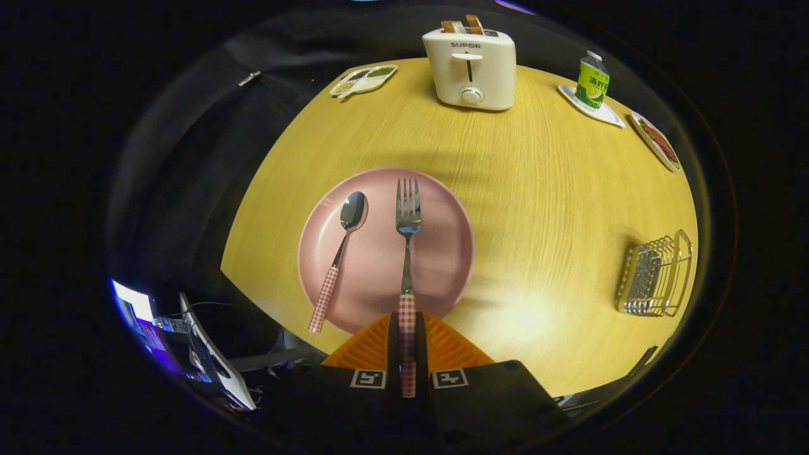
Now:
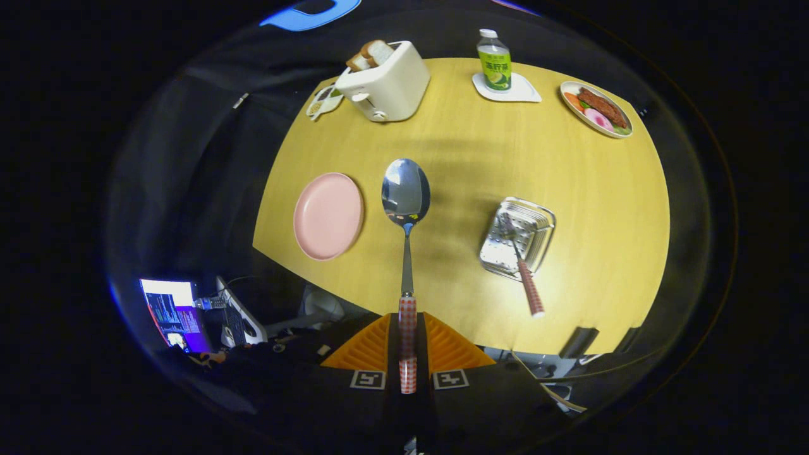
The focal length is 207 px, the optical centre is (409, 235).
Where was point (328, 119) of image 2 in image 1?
[364, 101]
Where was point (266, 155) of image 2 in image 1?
[259, 150]
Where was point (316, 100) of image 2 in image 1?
[346, 80]
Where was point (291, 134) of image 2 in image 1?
[302, 116]
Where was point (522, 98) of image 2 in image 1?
[609, 121]
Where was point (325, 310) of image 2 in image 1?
[307, 346]
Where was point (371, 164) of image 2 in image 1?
[454, 158]
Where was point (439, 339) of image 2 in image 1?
on the gripper
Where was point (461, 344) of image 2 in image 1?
on the gripper
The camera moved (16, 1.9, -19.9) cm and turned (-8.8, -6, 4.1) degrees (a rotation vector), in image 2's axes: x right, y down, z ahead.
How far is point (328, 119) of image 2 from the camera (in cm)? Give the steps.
Match in image 1: (364, 101)
Lens distortion: too large to triangulate
Estimated depth: about 51.0 cm
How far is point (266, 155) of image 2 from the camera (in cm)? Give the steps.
Match in image 1: (259, 150)
Lens distortion: too large to triangulate
Estimated depth: about 84.6 cm
